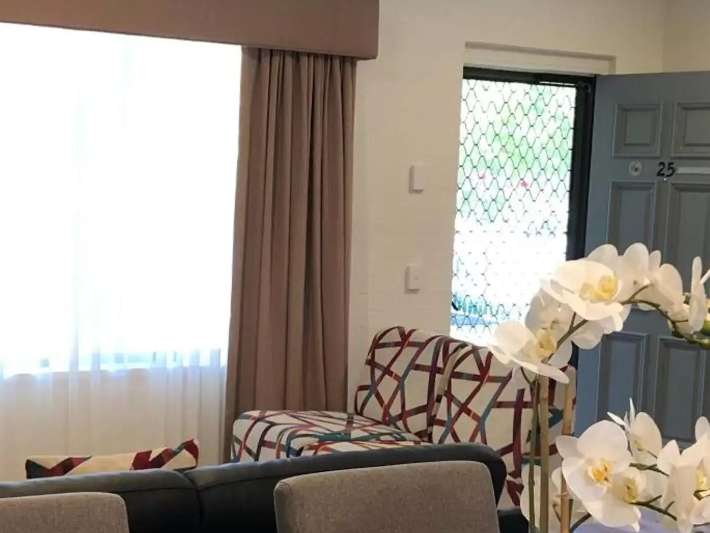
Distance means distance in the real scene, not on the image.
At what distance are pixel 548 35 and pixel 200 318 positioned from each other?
7.32 ft

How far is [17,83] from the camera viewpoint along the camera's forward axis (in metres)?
4.64

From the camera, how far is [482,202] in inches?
234

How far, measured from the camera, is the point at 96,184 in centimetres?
481

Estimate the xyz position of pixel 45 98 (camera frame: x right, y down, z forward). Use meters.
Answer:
(-1.22, -0.66, 4.69)

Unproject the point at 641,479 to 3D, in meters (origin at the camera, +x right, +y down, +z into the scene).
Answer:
(0.27, 0.20, 1.11)

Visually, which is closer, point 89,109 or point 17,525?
point 17,525

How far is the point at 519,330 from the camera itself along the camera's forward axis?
1147mm

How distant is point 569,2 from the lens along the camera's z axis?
5919 mm

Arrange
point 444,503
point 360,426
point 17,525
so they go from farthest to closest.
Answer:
1. point 360,426
2. point 444,503
3. point 17,525

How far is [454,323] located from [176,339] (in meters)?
1.55

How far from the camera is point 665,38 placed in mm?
6253

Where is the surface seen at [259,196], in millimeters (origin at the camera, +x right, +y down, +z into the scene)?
(-408, -295, 5057)

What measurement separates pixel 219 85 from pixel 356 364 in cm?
139

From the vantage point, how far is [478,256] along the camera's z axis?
595 cm

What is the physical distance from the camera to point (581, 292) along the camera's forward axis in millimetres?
1145

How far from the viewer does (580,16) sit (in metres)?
5.96

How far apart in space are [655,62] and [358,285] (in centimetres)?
209

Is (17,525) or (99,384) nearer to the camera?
(17,525)

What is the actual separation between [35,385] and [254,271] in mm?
1025

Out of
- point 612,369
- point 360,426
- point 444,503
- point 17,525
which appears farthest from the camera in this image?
point 612,369

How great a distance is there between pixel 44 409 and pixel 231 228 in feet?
3.56

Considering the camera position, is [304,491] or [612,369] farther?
[612,369]
